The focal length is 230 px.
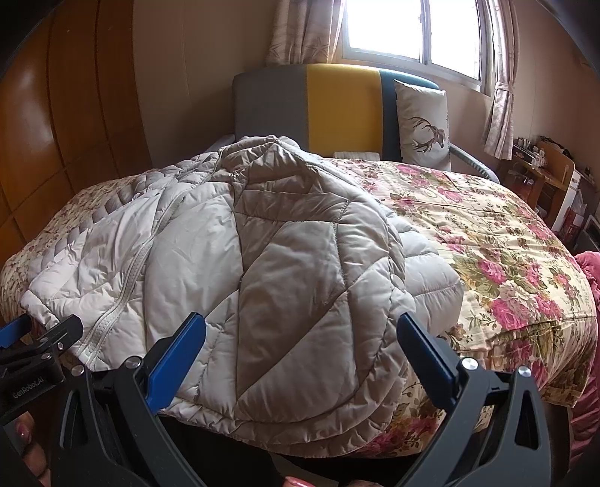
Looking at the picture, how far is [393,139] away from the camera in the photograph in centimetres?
102.3

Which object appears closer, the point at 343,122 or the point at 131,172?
the point at 343,122

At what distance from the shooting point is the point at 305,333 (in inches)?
4.75

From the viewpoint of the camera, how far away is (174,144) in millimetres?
1365

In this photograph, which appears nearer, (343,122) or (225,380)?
(225,380)

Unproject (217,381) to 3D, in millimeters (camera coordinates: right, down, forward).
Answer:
(-51, 82, 119)

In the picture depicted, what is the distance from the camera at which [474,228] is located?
0.345 metres

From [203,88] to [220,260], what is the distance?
1.514 metres

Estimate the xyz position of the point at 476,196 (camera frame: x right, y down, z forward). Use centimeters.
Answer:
(43.8, -12.9, 43.9)

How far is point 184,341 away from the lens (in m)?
0.085

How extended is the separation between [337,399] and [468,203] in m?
0.512

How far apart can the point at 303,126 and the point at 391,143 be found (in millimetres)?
459

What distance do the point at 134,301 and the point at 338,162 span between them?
20.77 inches

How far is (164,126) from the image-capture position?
1.282 m

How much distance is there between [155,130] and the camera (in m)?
1.294

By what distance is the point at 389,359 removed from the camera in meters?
0.103

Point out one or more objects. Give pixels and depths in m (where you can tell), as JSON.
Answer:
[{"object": "floral quilt", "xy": [506, 262]}, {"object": "cluttered desk", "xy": [544, 172]}, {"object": "deer-print pillow", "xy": [424, 124], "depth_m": 0.881}]

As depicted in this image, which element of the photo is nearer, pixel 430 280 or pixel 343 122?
pixel 430 280
